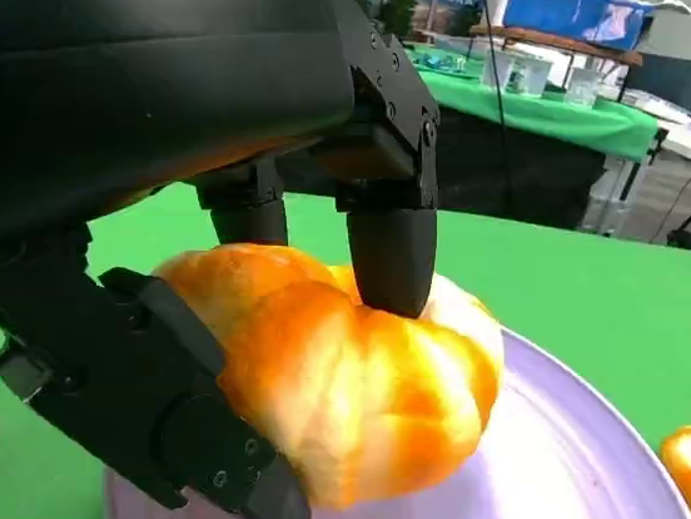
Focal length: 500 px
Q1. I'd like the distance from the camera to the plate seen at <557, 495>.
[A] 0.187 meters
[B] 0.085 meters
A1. [A]

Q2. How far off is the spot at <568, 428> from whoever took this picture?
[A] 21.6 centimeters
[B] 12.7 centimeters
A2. [A]

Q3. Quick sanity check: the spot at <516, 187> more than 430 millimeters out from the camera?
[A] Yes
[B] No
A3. [A]

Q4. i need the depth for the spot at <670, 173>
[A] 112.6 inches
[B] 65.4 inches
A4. [A]

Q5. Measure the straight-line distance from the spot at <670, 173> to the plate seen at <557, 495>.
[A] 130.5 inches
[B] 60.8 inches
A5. [A]

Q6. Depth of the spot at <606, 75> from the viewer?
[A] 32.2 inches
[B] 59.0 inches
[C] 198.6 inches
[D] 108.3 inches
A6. [A]

